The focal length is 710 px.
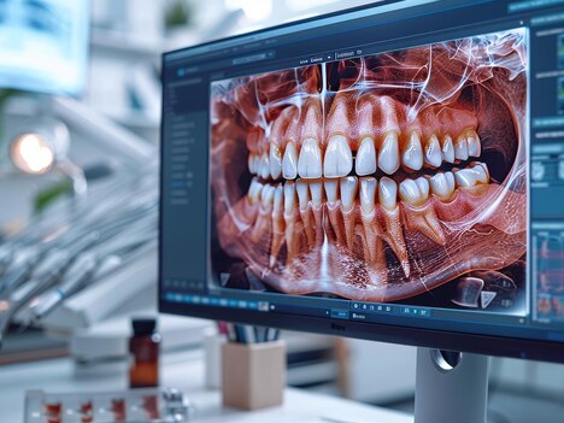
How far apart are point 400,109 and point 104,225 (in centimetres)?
65

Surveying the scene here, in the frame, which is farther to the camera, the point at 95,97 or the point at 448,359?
the point at 95,97

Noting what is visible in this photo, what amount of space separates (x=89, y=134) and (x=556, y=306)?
131cm

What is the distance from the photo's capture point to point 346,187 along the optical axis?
2.41 feet

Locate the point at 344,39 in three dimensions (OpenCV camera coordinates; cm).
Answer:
(6, -18, 74)

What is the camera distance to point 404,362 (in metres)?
3.13

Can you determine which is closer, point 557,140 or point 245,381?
point 557,140

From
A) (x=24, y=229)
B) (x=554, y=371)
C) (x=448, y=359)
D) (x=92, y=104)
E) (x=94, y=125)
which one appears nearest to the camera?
(x=448, y=359)

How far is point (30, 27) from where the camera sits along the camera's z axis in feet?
7.60

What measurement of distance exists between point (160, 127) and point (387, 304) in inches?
15.6

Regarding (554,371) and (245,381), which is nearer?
(245,381)

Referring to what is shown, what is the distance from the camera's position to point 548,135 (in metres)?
0.59

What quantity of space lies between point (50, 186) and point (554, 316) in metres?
2.55

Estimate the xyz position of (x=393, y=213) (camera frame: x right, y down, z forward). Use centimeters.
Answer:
(11, 0, 70)

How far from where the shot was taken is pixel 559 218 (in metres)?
0.58

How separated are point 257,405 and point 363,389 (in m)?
2.14

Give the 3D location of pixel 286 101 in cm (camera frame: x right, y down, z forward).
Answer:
(0, -12, 79)

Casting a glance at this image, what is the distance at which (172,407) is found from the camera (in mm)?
865

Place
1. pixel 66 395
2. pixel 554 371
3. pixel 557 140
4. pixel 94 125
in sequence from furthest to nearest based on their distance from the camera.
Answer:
1. pixel 554 371
2. pixel 94 125
3. pixel 66 395
4. pixel 557 140

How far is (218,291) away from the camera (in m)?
0.85

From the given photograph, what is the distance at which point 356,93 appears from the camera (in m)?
0.73

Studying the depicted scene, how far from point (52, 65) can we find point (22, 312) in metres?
1.59

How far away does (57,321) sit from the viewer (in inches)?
39.3
